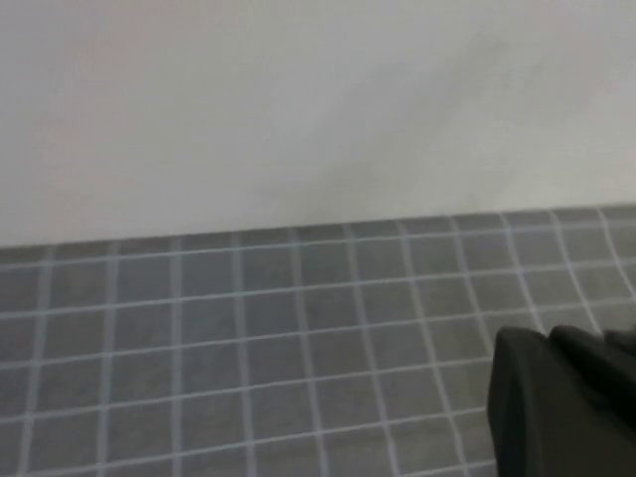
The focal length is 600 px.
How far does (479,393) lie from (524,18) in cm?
28.1

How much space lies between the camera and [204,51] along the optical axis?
1.228 feet

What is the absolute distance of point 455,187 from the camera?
545 millimetres

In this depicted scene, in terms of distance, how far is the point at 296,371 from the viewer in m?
0.48

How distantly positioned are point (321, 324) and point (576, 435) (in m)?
0.44

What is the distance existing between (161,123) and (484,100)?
23.4 centimetres

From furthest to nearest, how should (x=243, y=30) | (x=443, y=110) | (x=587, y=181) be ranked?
(x=587, y=181)
(x=443, y=110)
(x=243, y=30)

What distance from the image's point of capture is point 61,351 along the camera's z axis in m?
0.48

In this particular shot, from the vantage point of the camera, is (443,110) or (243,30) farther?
(443,110)

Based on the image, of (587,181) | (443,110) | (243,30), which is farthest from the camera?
(587,181)

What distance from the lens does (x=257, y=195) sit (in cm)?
51.0

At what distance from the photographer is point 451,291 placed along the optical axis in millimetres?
550

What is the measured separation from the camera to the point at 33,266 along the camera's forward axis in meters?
0.53

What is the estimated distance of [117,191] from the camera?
479 millimetres

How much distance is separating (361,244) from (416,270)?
0.190 ft

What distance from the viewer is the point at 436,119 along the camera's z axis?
0.46 m

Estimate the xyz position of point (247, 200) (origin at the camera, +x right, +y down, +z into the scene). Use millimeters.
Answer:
(-62, -38, 514)

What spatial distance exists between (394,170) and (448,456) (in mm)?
230

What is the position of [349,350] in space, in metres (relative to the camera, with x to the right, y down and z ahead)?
(0.024, 0.088, 0.501)

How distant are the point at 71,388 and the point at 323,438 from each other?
0.636ft

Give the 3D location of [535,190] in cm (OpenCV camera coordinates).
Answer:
(20.1, -5.1, 56.8)
